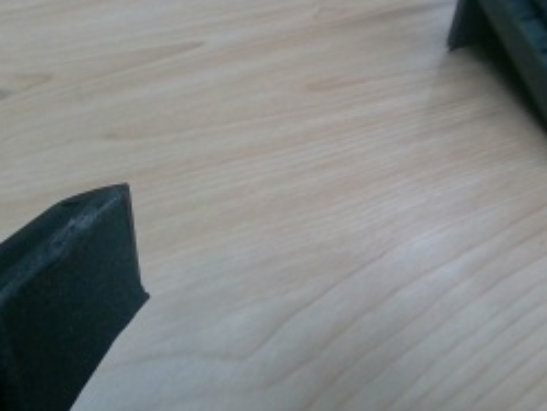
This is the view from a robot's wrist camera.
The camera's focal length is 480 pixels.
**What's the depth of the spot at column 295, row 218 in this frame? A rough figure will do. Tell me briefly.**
17 cm from the camera.

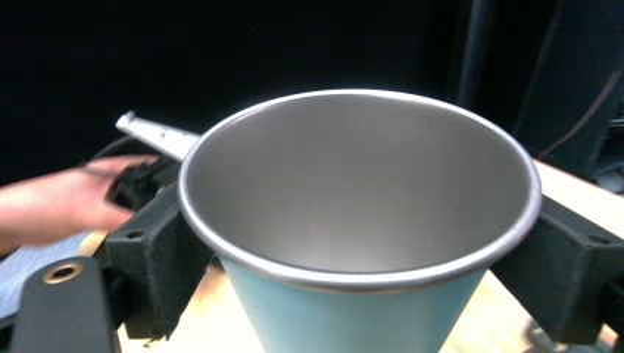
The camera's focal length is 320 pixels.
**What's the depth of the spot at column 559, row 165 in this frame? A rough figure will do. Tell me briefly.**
131 cm from the camera.

